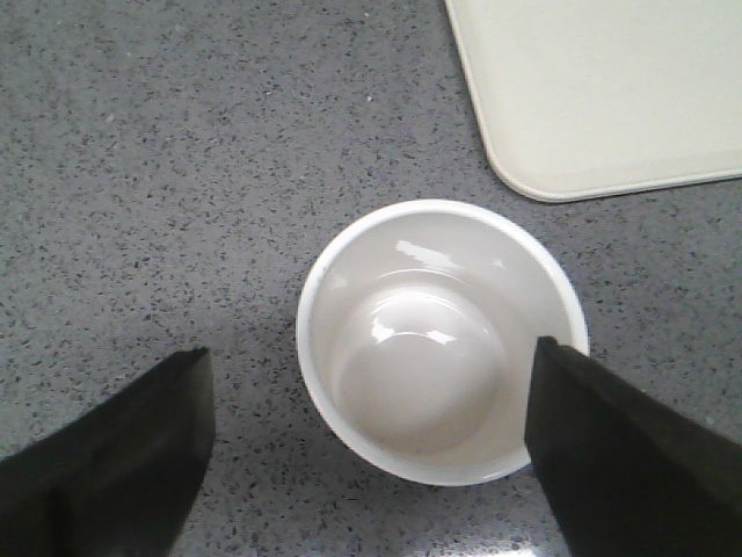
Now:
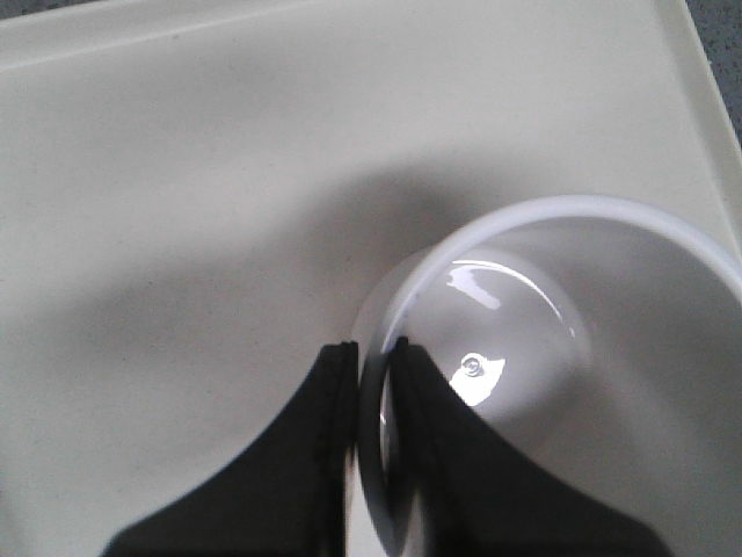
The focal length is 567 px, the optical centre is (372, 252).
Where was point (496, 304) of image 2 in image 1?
out of view
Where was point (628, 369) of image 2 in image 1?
out of view
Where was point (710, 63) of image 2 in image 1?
out of view
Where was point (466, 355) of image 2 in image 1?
out of view
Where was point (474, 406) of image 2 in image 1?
out of view
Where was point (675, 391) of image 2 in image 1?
out of view
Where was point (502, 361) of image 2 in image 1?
out of view
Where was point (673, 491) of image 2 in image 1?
out of view
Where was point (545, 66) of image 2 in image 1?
out of view
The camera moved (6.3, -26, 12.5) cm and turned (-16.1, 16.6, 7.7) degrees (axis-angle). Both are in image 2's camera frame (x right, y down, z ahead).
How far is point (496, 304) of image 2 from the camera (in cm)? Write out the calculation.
In image 1: out of view, so can't triangulate
Depth ≈ 18.2 cm
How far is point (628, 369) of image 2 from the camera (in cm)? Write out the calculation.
In image 1: out of view, so can't triangulate
Depth ≈ 16.6 cm
